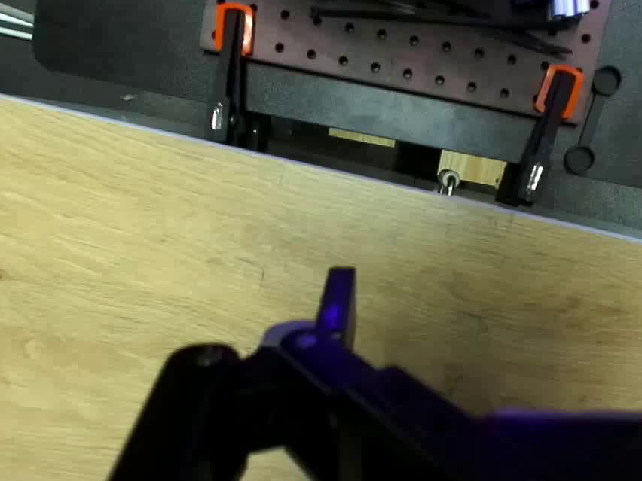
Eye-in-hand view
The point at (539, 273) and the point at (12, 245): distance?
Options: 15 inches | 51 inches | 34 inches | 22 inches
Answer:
15 inches
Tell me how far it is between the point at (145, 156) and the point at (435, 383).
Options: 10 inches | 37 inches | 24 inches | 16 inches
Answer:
10 inches
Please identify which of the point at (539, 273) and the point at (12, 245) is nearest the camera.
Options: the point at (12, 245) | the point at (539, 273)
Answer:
the point at (539, 273)
